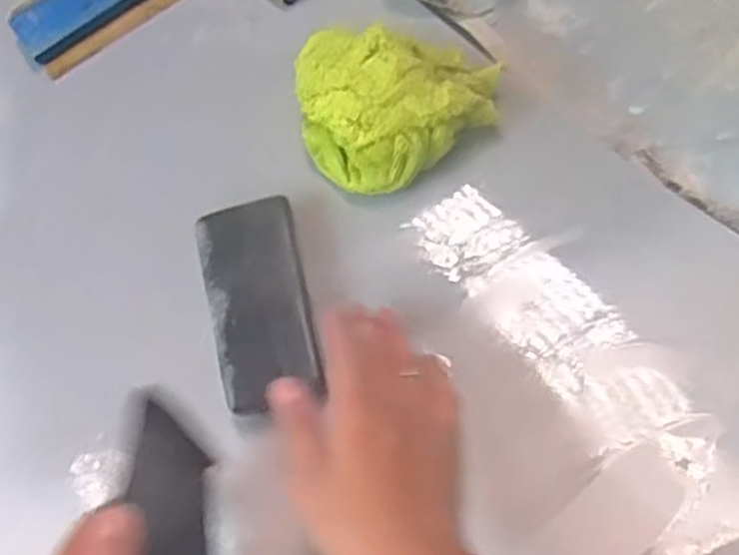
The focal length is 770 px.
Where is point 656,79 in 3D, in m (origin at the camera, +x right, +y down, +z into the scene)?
(0.201, -0.139, 0.541)

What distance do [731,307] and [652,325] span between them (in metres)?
0.04

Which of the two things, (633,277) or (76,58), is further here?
(76,58)

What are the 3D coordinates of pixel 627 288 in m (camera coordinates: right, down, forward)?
(0.157, 0.007, 0.470)

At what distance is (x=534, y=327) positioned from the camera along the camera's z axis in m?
0.47

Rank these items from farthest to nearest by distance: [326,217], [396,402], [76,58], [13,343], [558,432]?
[13,343], [76,58], [326,217], [558,432], [396,402]

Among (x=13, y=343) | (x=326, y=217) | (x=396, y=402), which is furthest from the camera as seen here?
(x=13, y=343)

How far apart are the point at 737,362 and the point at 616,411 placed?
7.2 cm

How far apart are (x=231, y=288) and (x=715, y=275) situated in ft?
0.97

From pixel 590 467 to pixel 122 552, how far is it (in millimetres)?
258

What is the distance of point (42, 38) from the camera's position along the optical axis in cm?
64.5

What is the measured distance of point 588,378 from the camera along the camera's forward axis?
46.0 cm

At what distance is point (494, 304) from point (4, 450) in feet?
2.44

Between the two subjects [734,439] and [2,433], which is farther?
[2,433]

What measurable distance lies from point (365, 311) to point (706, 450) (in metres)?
0.21

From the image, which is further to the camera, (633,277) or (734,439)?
(633,277)

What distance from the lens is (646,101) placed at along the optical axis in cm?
54.0

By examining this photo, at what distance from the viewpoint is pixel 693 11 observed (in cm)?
54.4

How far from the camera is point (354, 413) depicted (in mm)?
389

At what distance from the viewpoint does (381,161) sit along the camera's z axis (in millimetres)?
502

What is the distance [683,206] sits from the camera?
0.47 m

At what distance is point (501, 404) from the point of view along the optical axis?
1.525ft

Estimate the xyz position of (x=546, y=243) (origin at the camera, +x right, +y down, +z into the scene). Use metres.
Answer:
(0.113, -0.022, 0.491)
